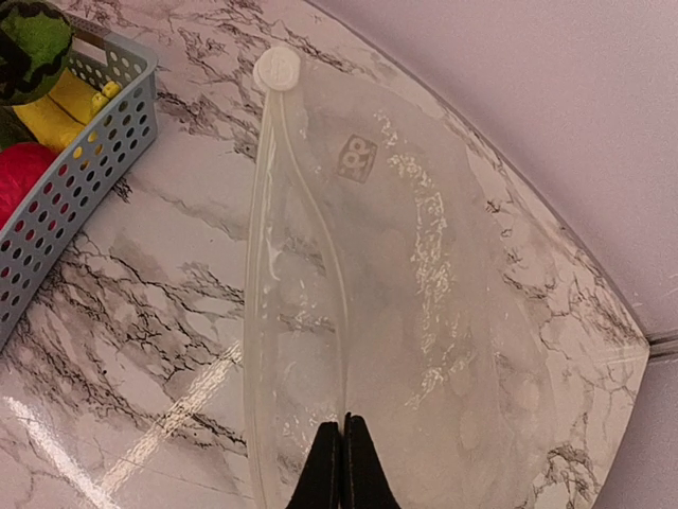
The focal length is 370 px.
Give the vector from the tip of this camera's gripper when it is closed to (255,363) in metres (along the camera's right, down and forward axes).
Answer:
(-0.052, 0.025, 0.147)

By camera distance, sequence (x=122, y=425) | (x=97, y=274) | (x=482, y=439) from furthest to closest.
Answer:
1. (x=482, y=439)
2. (x=97, y=274)
3. (x=122, y=425)

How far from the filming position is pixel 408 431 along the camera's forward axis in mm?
238

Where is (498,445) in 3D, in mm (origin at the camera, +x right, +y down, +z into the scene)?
(145, 167, 261)

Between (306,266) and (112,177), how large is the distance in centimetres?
16.7

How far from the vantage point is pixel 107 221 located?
247 mm

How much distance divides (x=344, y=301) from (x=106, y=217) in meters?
0.195

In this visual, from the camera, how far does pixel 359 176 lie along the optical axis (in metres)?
0.292

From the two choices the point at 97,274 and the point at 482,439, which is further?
the point at 482,439

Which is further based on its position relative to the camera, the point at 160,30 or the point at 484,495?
the point at 160,30

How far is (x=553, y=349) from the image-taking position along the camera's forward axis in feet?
1.023

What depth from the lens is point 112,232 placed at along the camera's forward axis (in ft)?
0.807

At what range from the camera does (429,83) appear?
40.2 cm

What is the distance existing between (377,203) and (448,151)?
0.118m

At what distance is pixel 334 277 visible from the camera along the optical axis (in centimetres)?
26.3

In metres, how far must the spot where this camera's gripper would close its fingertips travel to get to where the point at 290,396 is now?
0.150

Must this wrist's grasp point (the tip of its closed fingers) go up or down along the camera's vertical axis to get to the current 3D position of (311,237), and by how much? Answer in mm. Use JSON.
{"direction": "up", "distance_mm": 62}

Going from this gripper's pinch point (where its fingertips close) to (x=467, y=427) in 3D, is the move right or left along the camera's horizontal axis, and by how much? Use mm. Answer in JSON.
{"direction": "right", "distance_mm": 109}

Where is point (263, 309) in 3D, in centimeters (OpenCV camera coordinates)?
(-4.7, 4.0, 25.2)

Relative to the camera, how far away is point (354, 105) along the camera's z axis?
1.054 feet

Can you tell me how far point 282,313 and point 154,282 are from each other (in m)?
0.097

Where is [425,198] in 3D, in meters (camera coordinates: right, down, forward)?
(0.081, -0.045, 0.304)

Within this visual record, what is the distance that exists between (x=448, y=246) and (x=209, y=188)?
20.3 cm

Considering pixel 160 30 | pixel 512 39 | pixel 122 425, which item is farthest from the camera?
pixel 160 30

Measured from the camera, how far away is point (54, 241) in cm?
20.7

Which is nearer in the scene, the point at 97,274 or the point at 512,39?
the point at 97,274

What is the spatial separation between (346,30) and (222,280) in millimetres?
334
